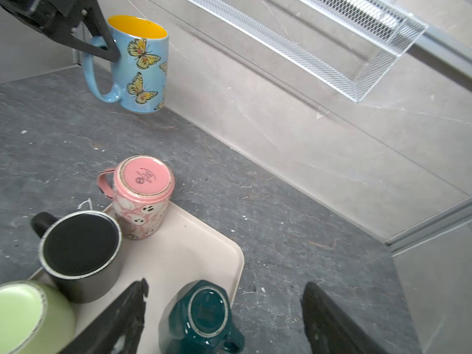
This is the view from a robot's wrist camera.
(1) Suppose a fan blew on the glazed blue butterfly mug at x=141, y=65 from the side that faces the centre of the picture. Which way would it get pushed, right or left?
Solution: left
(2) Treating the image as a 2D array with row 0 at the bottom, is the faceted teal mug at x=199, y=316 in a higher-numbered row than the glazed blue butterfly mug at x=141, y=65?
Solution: no
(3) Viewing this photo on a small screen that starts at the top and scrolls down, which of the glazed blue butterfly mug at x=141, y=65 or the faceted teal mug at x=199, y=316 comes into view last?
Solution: the faceted teal mug
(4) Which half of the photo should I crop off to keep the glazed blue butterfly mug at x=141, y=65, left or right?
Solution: right
